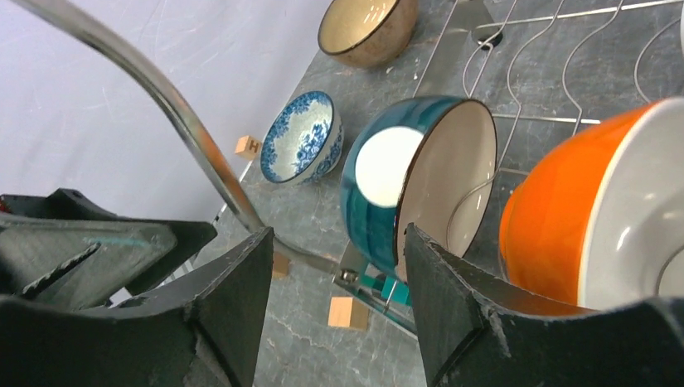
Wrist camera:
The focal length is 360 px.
Depth comparison of the spot at pixel (321, 307) and the spot at pixel (359, 266): the farther is the spot at pixel (321, 307).
In this image, the depth of the spot at pixel (299, 285) is roughly 39.4 cm.
The distance separating the spot at pixel (321, 307) and the spot at pixel (359, 266) is roughly 11.8 cm.
A string stretched from the spot at pixel (191, 44) to the spot at pixel (177, 117) would measure 42.5 cm.
A straight line from the spot at pixel (230, 157) to the spot at pixel (299, 285) would be 31.5 cm long.
Of the pair the spot at pixel (161, 11) and the spot at pixel (177, 117), the one farther out is the spot at pixel (161, 11).
